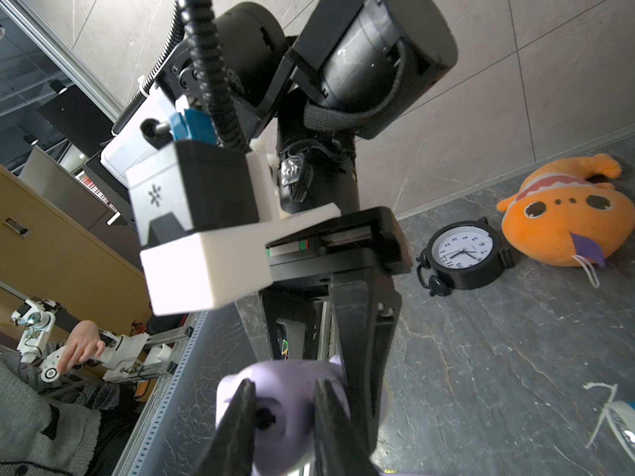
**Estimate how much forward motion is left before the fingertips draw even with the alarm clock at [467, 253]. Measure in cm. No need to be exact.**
~31 cm

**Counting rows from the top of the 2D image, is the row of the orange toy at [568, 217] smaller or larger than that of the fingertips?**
Smaller

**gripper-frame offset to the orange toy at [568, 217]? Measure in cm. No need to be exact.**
Right: 33 cm / down: 3 cm / forward: 23 cm

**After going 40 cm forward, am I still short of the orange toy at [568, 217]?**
No

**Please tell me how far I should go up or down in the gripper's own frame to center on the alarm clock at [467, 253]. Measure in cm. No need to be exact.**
Down: 12 cm

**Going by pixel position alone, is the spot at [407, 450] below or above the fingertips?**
Below

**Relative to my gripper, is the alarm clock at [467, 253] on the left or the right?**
Right

